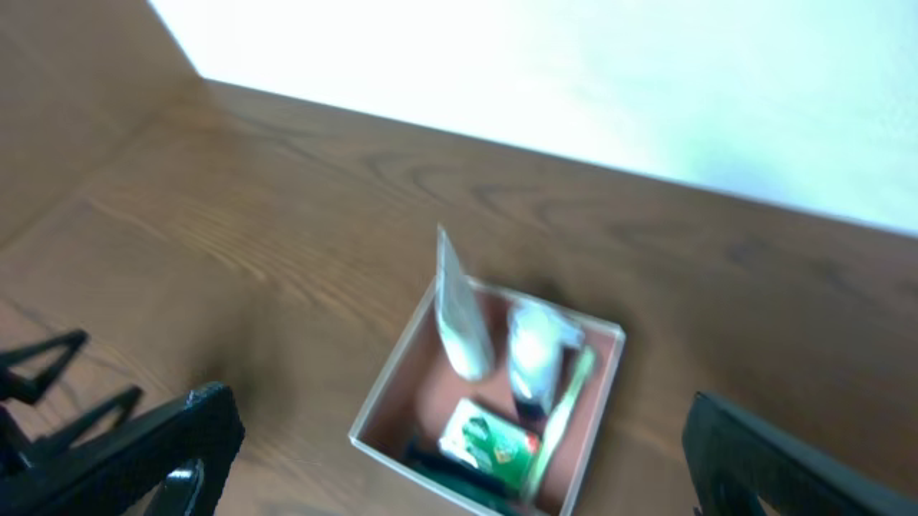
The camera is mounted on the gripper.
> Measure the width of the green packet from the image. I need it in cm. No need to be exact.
approx. 5 cm
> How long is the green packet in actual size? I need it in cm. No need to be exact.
approx. 9 cm
